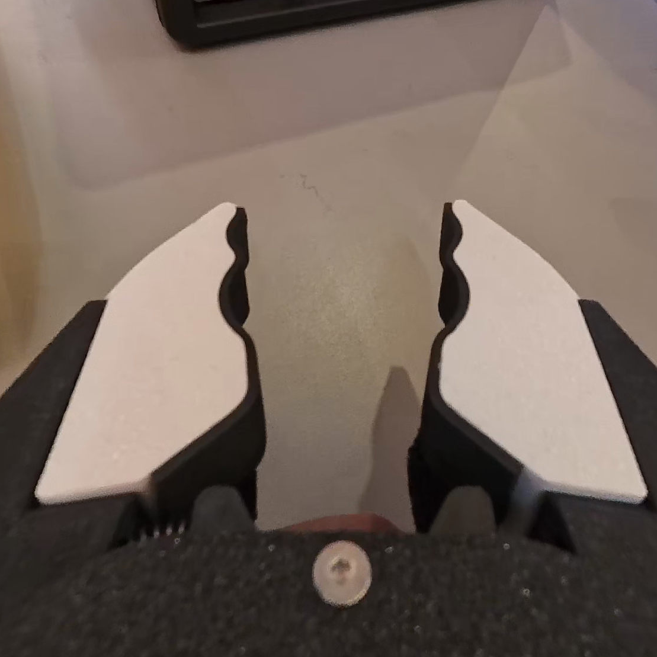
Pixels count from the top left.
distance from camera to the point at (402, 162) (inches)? The point at (402, 162) sits about 8.7 in away.
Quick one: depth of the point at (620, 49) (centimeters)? Roughly 27.0 cm from the viewpoint.
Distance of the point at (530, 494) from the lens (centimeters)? Maybe 6.6 cm.
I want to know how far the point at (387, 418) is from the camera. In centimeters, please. Somewhere near 17.9 cm.
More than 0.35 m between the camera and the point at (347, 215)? No.
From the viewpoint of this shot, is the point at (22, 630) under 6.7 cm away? Yes.
